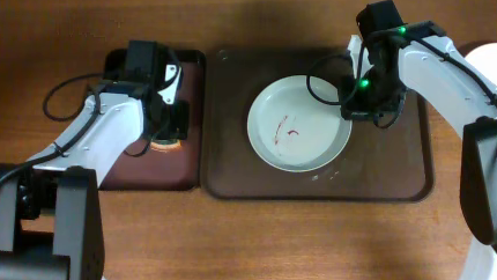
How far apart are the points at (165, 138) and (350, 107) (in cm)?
29.5
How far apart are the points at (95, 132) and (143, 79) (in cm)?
18.4
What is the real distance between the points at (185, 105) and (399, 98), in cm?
34.4
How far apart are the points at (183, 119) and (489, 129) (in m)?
0.489
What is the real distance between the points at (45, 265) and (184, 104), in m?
0.412
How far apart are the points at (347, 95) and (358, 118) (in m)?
0.044
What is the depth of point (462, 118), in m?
0.544
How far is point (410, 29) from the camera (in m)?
0.681
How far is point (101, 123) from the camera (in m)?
0.571
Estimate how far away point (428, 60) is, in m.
0.616
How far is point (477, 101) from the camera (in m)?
0.535
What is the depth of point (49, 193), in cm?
49.3
